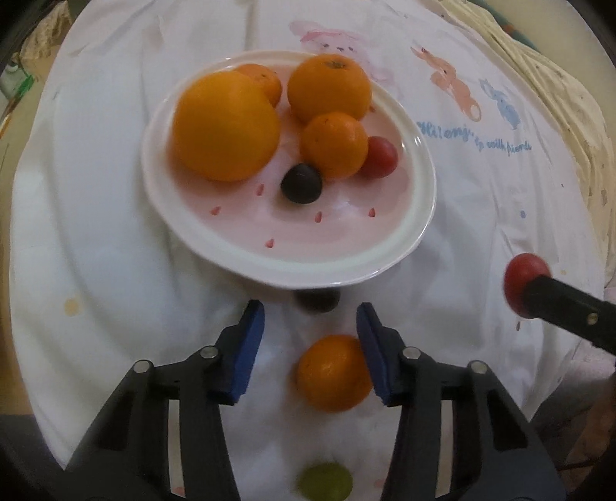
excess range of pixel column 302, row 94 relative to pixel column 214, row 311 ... 0.02 m
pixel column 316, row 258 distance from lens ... 0.12 m
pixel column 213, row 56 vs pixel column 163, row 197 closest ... pixel column 163, row 197
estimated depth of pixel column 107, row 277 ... 0.09 m
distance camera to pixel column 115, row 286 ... 0.09 m
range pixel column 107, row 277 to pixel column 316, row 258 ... 0.12 m
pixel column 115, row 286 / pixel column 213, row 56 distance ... 0.20 m
